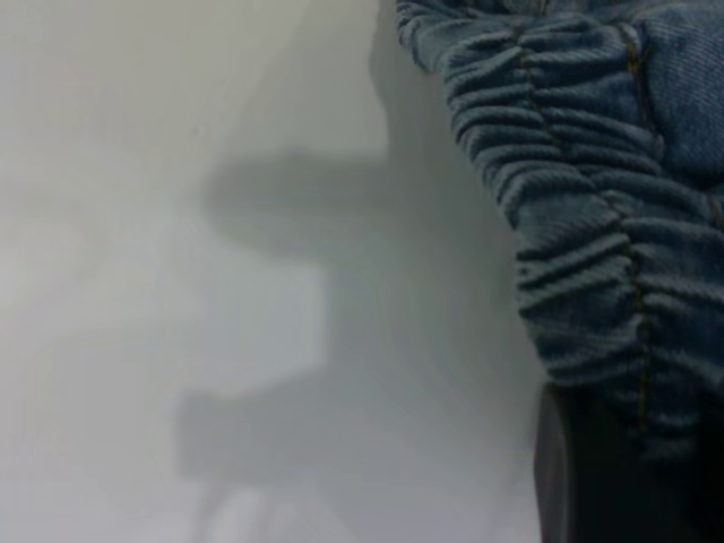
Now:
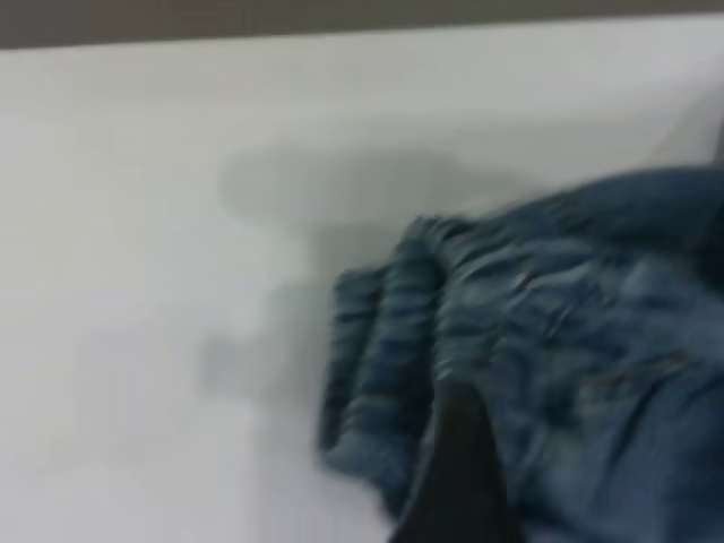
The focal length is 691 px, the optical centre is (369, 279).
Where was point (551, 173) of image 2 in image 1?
out of view
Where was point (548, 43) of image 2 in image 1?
out of view
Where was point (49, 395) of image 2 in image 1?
out of view
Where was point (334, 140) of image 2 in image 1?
out of view
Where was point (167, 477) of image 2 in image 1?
out of view
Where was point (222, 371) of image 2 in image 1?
out of view
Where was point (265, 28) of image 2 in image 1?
out of view
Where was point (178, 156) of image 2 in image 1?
out of view
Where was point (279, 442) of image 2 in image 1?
out of view
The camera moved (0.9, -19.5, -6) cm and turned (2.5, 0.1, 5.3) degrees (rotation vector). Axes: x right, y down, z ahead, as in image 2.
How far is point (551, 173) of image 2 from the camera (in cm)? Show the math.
In image 1: out of view, so can't triangulate
Depth ≈ 29.2 cm
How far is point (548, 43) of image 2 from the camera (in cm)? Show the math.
In image 1: out of view, so can't triangulate
Depth ≈ 29.5 cm
